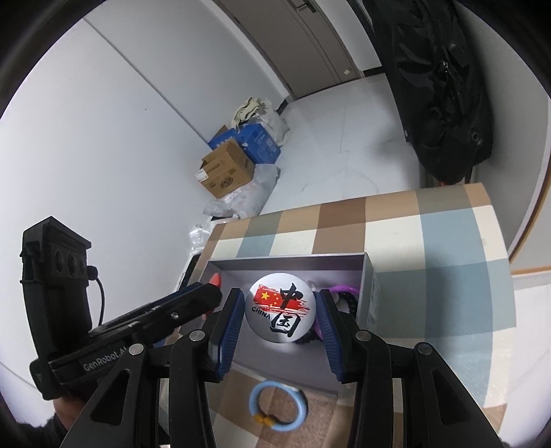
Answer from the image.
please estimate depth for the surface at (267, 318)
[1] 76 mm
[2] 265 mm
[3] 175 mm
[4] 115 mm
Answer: [4]
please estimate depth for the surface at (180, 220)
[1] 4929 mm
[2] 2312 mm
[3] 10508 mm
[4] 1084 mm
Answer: [4]
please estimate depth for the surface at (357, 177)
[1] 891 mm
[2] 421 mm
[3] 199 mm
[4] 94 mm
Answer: [1]
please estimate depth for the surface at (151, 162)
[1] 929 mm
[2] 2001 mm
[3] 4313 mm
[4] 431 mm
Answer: [1]
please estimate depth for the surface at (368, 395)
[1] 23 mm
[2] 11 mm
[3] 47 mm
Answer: [3]
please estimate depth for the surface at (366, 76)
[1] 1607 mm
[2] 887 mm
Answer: [1]
